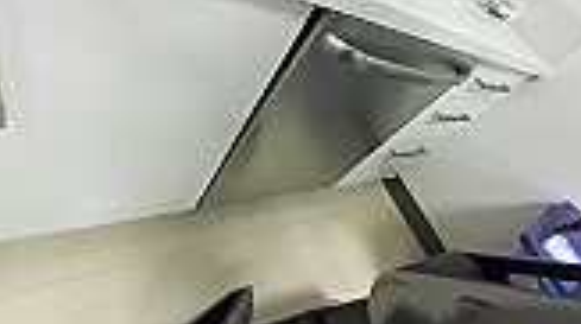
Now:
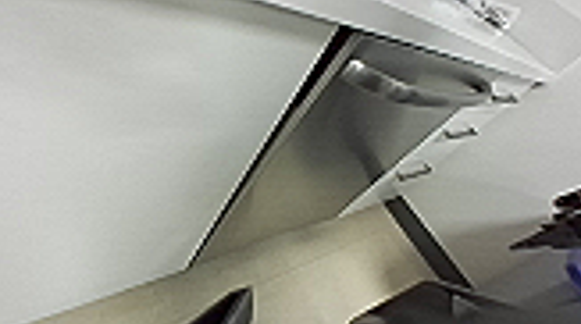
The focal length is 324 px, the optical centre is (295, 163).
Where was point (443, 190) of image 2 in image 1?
[438, 172]
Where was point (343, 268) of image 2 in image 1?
[335, 233]
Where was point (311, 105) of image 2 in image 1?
[294, 69]
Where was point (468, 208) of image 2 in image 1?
[459, 190]
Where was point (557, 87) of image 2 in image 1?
[552, 81]
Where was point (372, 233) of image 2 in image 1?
[368, 206]
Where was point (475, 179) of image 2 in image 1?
[469, 164]
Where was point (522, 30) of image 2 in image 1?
[524, 23]
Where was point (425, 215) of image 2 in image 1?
[421, 197]
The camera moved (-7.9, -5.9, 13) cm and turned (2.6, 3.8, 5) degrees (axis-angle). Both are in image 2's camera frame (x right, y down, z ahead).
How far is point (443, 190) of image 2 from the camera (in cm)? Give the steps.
In image 1: (438, 172)
Lens distortion: small
With the camera's turn undone = (438, 172) rotated by (-2.6, -3.8, -5) degrees = (414, 175)
Disparity in x = 414 - 443 = -29 px
Pixels from centre = 414 - 295 = 119 px
Depth = (focal length × move right - pixels from centre × move ahead) / disparity = (324 × (-7.9) - 119 × 13) / (-29) = (-2559.6 - 1547) / (-29) = -4106.6 / (-29) = 141.6 cm
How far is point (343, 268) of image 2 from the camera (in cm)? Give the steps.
In image 1: (335, 233)
Lens distortion: small
With the camera's turn undone = (335, 233) rotated by (-2.6, -3.8, -5) degrees = (320, 245)
Disparity in x = 320 - 343 = -23 px
Pixels from centre = 320 - 295 = 25 px
Depth = (focal length × move right - pixels from centre × move ahead) / disparity = (324 × (-7.9) - 25 × 13) / (-23) = (-2559.6 - 325) / (-23) = -2884.6 / (-23) = 125.4 cm
